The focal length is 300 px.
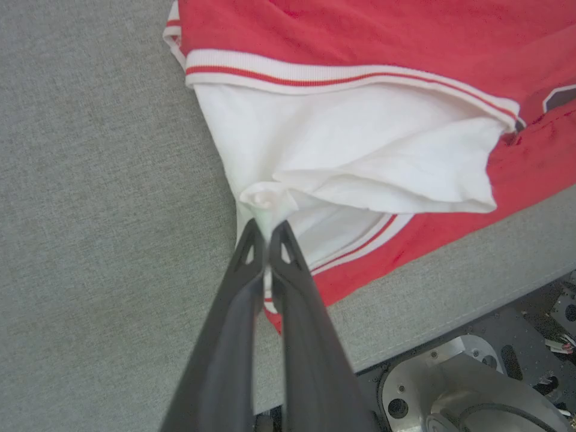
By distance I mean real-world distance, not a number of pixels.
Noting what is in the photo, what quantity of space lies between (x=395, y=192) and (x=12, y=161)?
212mm

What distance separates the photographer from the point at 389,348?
20.8 cm

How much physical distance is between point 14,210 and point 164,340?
113mm

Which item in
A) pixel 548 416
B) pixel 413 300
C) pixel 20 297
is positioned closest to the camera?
pixel 20 297

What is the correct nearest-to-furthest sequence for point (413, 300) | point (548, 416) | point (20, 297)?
1. point (20, 297)
2. point (413, 300)
3. point (548, 416)

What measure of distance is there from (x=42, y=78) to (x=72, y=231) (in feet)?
0.293

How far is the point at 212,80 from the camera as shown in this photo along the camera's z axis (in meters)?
0.145

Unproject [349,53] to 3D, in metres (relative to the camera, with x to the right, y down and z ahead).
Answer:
(0.035, -0.092, 0.166)

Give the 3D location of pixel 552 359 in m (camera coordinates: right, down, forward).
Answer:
(0.411, 0.223, 0.483)

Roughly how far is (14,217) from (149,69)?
0.113 meters

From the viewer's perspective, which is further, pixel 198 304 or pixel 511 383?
pixel 511 383

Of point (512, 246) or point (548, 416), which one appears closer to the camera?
point (512, 246)

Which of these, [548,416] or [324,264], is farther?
[548,416]

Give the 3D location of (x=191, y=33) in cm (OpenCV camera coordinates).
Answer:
(-5.1, -9.8, 14.7)

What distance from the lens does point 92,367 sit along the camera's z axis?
0.159 metres

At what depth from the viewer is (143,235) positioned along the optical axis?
15.8 cm

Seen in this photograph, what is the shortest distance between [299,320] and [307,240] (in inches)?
3.57

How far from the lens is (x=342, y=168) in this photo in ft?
0.492

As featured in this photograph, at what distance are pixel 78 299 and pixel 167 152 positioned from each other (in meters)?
0.098

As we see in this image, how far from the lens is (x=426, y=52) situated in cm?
17.9

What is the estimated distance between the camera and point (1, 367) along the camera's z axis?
147mm

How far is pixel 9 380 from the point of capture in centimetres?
14.9

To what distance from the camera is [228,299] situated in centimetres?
7.2
